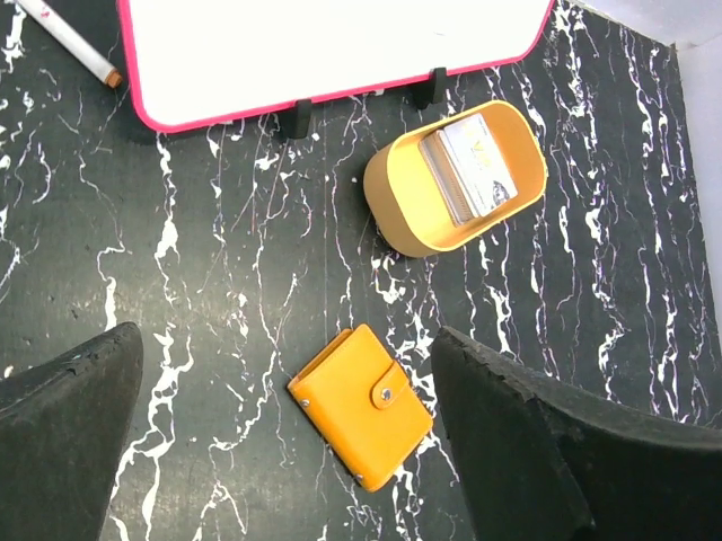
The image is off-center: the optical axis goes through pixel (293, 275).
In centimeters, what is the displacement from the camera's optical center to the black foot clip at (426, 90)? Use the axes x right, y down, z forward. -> 12.2, -16.9, 44.4
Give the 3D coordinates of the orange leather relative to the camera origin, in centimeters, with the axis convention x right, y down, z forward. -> 4.2, 8.5, 36.5
